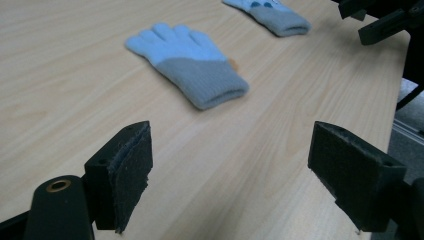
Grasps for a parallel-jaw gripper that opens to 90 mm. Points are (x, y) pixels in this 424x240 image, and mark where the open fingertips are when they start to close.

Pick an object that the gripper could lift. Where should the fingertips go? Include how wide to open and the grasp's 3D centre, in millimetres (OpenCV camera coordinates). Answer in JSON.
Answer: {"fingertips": [[151, 77], [220, 46]], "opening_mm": 90, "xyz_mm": [-22, -60, 221]}

